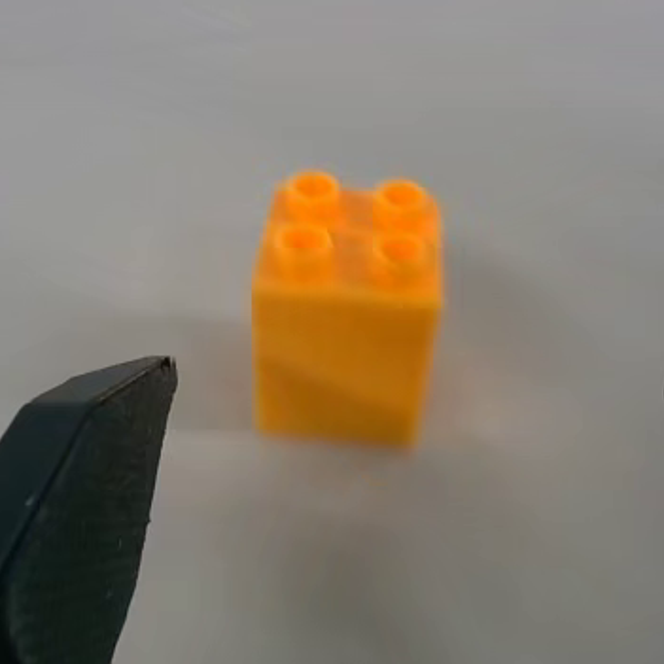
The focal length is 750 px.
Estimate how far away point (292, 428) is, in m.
0.15
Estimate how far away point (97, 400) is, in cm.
7.6
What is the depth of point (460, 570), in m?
0.14
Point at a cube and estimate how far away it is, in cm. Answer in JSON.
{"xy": [347, 311], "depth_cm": 13.3}
